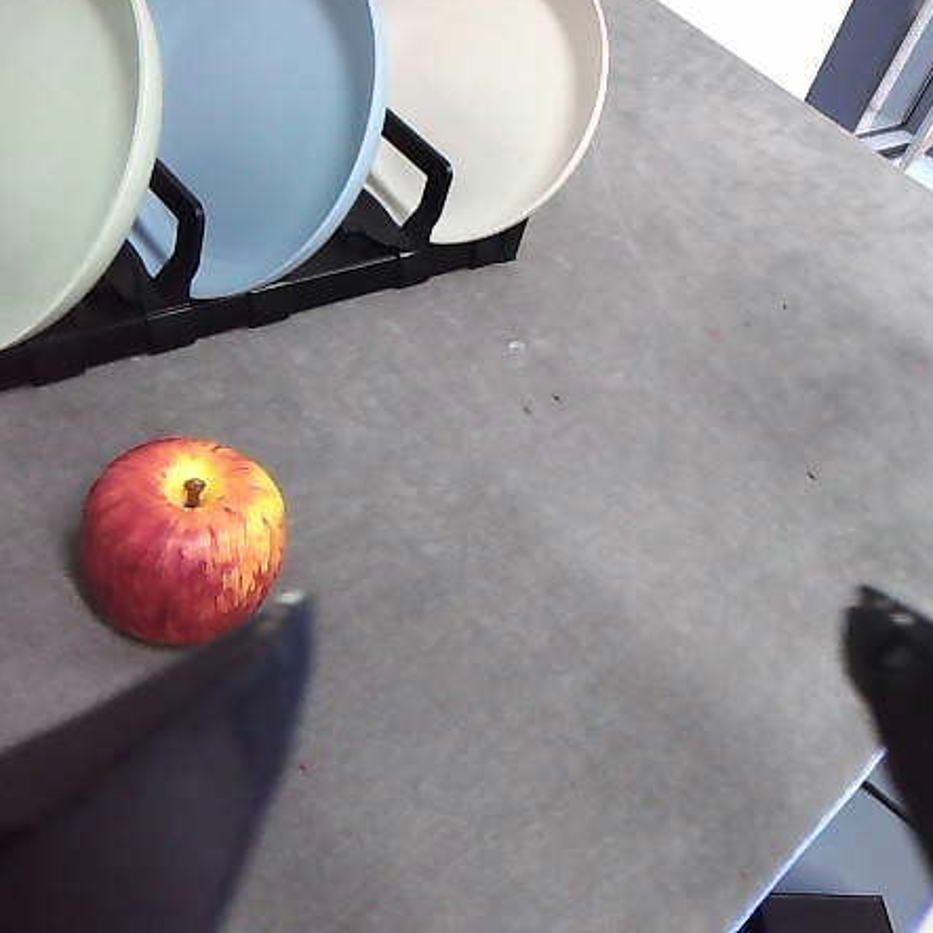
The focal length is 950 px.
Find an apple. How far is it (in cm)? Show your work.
Position in the image: (182, 538)
Opposite edges: (181, 437), (181, 645)
Span in the image = 645 - 437 = 208 px
Real span ≈ 8.0 cm
Distance from the camera = focal length * real span / span in the image = 950 * 8.0 / 208 = 36.5 cm
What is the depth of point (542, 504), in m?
0.497
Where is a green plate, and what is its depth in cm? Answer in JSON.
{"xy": [11, 133], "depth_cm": 43.4}
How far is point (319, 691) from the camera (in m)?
0.385
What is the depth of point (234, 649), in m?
0.111
